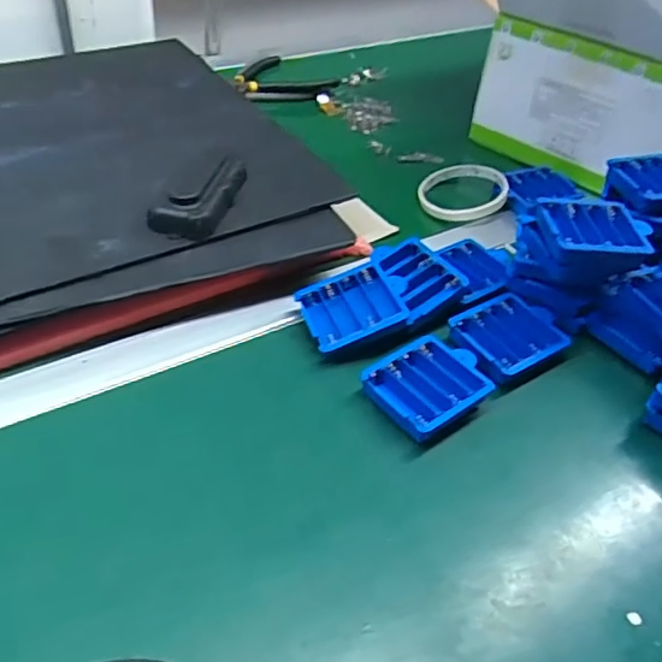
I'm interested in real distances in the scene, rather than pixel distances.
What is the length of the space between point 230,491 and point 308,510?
51mm

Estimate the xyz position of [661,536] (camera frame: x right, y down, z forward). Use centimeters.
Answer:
(19.9, 12.4, 40.7)

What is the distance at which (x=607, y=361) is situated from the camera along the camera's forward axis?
511mm

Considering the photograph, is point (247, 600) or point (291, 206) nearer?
point (247, 600)

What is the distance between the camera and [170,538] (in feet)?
1.302

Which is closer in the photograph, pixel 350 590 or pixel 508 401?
pixel 350 590

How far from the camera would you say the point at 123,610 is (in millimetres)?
364

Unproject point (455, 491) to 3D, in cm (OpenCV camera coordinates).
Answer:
(8.0, 10.3, 43.2)

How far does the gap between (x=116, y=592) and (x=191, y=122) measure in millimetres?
408

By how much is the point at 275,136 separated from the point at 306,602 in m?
0.380

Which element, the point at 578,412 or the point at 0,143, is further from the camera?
the point at 0,143

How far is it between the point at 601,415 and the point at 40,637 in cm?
37.5

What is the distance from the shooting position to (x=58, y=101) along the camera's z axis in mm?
631

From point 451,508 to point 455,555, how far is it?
33 millimetres

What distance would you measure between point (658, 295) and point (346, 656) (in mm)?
330

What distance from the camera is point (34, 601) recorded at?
1.172ft

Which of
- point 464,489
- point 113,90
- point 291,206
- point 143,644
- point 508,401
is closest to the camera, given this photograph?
point 143,644

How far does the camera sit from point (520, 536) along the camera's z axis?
0.409 meters

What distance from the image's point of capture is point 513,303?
527mm

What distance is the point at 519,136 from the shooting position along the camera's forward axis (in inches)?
27.73

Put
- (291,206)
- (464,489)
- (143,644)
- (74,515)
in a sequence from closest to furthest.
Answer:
(143,644)
(74,515)
(464,489)
(291,206)

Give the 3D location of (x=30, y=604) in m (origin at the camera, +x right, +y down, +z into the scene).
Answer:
(-0.159, 0.145, 0.356)

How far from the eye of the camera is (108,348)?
1.558 feet
